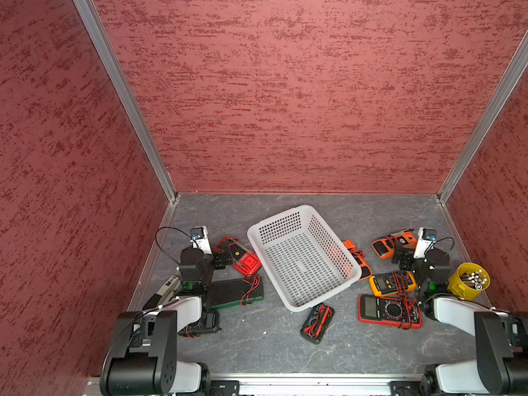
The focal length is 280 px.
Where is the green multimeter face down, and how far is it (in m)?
(224, 292), 0.915 m
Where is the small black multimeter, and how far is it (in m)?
(212, 322), 0.844 m
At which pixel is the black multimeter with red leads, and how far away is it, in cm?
(313, 329), 82.2 cm
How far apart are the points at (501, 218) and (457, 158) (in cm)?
30.7
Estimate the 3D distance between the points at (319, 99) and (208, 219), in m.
0.62
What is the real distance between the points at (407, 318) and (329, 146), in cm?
65.3
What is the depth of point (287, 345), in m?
0.84
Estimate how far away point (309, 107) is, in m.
0.95
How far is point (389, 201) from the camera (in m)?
1.23
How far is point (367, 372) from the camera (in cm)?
79.9
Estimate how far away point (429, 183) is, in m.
1.23
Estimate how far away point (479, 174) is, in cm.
104.4
